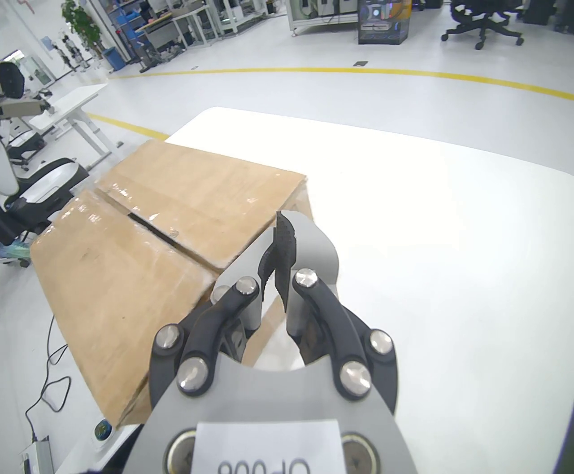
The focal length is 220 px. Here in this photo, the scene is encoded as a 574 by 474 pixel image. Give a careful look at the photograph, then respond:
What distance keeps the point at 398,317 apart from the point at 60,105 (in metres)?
2.57

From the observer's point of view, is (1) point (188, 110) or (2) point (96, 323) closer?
(2) point (96, 323)

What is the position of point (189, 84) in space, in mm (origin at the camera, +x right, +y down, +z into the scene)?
(-1223, -2046, 2911)

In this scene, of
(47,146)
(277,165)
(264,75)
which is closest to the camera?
(277,165)

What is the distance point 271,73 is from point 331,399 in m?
2.91

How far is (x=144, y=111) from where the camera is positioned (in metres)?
2.83

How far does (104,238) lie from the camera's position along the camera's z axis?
0.23 metres

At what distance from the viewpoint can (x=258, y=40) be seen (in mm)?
3235

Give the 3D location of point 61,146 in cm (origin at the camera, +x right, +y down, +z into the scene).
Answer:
(-325.0, -128.5, 305.0)

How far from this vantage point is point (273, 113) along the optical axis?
6.015 feet

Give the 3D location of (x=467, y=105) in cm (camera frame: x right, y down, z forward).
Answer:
(124.9, -82.4, 127.8)

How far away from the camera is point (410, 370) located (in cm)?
22.6

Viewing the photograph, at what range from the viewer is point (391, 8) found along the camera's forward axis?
6.062ft

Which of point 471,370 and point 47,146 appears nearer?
point 471,370

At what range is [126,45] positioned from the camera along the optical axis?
4.45m

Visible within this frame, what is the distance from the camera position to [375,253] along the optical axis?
1.018ft

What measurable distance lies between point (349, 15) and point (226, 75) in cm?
165.4

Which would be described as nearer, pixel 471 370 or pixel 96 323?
pixel 96 323

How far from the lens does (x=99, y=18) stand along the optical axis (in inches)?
153.83

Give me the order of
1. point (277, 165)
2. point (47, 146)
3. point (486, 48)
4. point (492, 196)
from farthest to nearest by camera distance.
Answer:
point (47, 146)
point (486, 48)
point (277, 165)
point (492, 196)

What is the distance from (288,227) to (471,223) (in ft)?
1.09

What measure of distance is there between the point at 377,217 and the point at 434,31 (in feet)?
10.02

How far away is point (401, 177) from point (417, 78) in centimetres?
186.2
